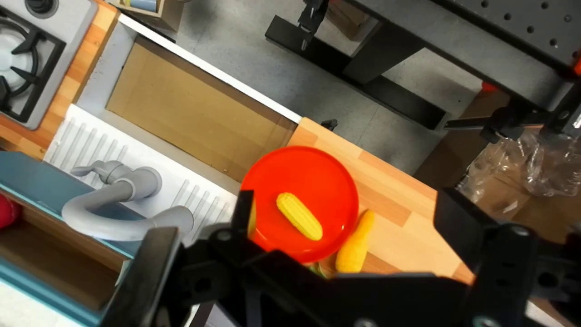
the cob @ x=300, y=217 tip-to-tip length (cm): 10
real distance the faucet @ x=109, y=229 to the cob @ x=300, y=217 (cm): 26
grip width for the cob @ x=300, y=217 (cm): 3
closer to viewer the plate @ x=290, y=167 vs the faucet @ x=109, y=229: faucet
